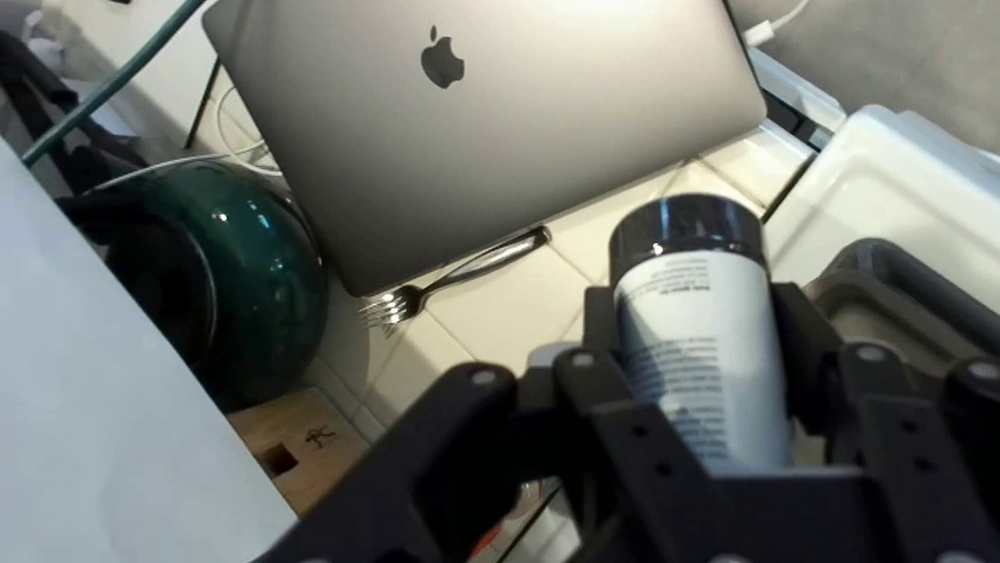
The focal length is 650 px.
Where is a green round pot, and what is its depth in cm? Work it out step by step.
Pixel: (241, 269)
Edges: (147, 169), (306, 370)
Apparent size = √((306 − 147)² + (370 − 169)²) = 256 px
True size ≈ 21.4 cm
Distance from the camera = focal length × true size / apparent size = 650 × 21.4 / 256 = 54.3 cm
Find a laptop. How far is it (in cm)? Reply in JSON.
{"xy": [500, 98], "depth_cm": 43.4}
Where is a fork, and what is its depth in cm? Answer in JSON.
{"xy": [465, 273], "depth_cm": 49.9}
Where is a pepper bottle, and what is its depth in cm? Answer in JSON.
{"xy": [706, 357], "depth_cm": 13.6}
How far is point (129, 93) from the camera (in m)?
0.68
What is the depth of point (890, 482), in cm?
8.5
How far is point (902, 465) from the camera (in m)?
0.09
